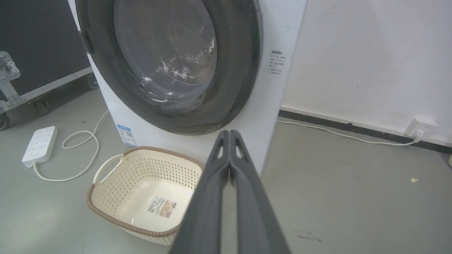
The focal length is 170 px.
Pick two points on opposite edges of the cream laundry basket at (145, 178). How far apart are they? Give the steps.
Actual size ≈ 25.4 cm
Edge pixels: (124, 230), (159, 148)
Apparent size = √((159 - 124)² + (230 - 148)²) = 89 px
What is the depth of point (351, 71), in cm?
76.8
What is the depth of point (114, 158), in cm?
52.6
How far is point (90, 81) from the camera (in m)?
1.203
